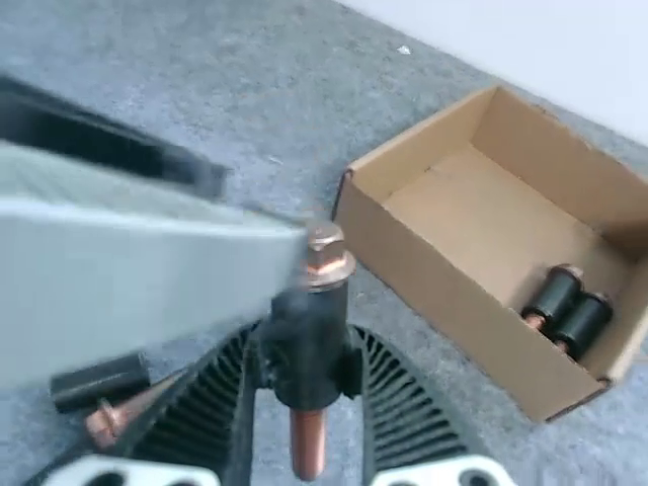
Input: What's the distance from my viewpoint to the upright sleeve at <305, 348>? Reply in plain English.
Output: Approximately 10.2 cm.
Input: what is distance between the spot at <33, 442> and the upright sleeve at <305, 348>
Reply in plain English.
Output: 14.0 cm or so.
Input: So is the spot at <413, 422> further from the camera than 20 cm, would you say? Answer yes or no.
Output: no
